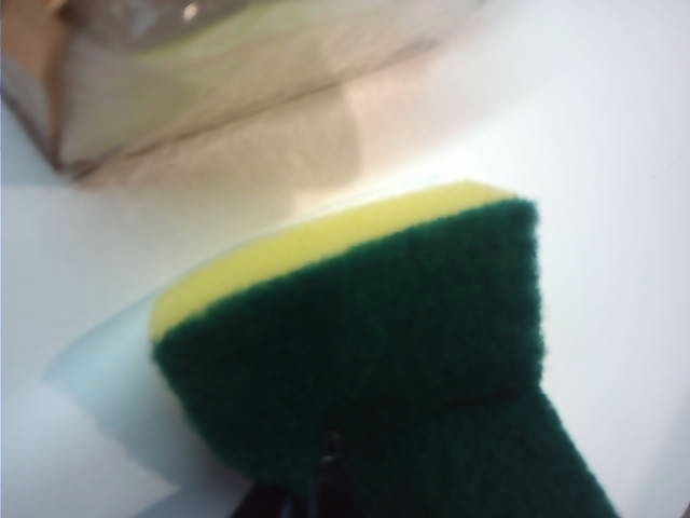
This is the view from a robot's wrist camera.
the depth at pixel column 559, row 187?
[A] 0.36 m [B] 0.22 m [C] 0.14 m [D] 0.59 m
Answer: [C] 0.14 m
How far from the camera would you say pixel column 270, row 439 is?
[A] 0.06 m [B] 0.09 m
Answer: [B] 0.09 m
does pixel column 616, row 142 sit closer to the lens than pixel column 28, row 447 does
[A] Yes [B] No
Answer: [B] No
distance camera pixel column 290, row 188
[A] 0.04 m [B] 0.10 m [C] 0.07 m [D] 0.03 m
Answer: [B] 0.10 m
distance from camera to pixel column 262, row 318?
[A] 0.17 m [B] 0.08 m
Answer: [B] 0.08 m
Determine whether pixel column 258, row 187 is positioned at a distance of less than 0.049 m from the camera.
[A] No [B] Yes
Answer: [A] No
